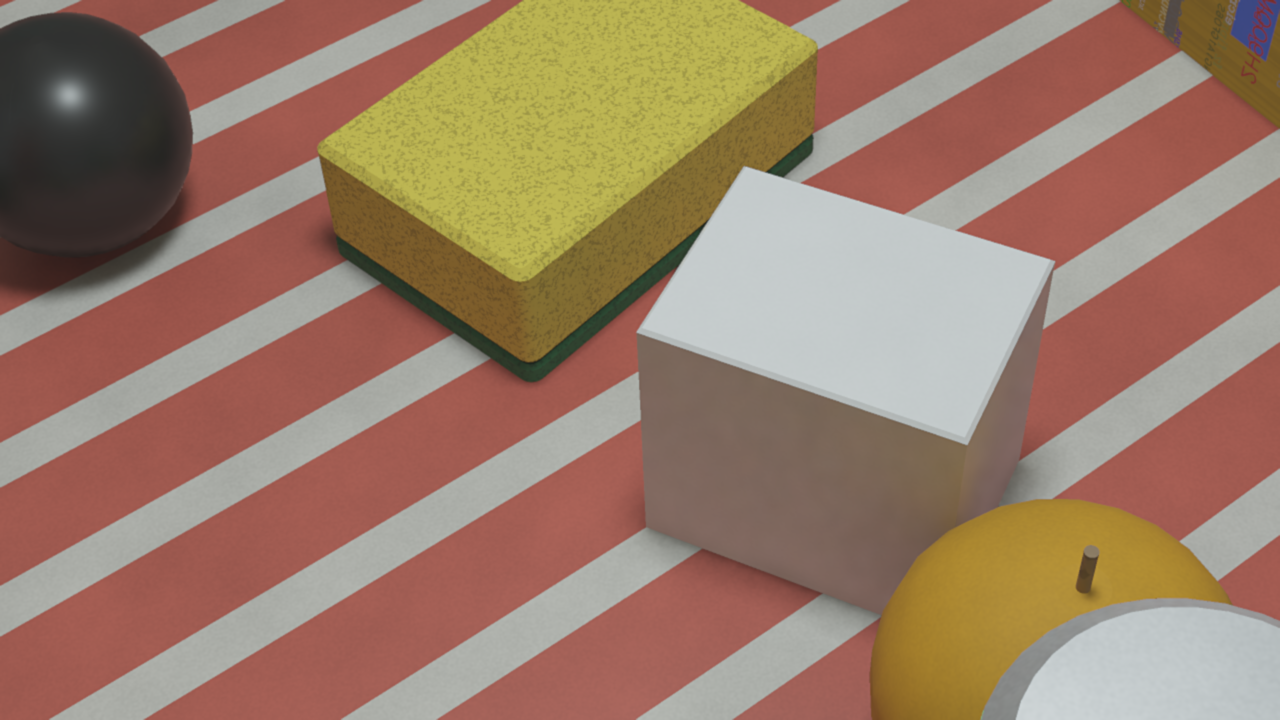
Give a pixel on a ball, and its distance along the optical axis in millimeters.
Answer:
[86,135], 432 millimeters

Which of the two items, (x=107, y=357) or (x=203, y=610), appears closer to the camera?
(x=203, y=610)

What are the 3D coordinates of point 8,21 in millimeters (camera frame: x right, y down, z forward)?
(-171, -92, 532)

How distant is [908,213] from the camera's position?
47.2 centimetres

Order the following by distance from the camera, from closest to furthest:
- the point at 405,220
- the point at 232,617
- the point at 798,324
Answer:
the point at 798,324
the point at 232,617
the point at 405,220

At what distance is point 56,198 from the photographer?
0.435 metres

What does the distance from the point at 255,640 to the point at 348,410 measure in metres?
0.062

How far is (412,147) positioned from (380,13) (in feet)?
0.333

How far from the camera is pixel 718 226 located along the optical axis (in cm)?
38.3

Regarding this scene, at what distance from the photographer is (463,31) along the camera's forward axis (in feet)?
1.716

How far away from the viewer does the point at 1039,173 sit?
18.90 inches

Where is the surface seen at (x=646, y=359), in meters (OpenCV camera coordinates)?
(0.001, 0.000, 0.371)

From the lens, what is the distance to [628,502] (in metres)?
0.418

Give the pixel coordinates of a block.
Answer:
[834, 385]

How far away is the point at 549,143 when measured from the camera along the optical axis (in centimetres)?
44.0

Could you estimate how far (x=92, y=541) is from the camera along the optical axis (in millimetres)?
415

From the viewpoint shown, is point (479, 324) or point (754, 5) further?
point (754, 5)

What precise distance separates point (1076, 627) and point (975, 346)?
0.421 ft

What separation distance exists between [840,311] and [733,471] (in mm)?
40
